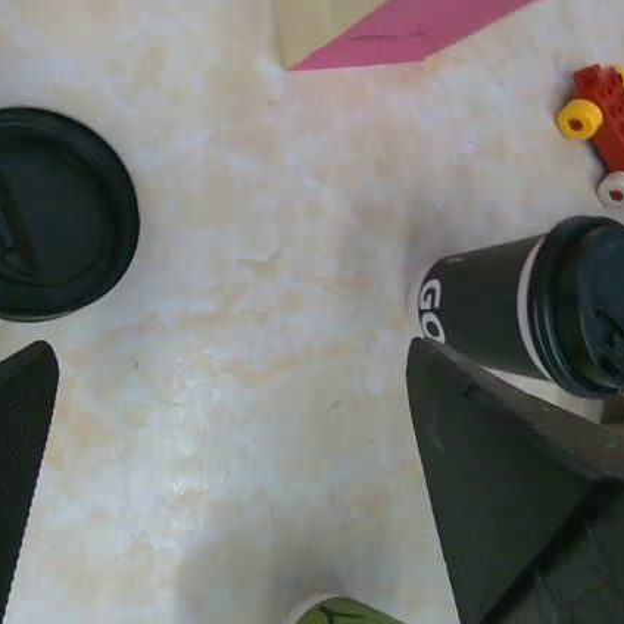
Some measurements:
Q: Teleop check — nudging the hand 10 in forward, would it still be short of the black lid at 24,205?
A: No
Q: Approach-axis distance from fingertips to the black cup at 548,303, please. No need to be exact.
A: 9 cm
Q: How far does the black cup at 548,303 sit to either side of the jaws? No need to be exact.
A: Right 15 cm
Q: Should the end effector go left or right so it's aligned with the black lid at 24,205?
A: Left
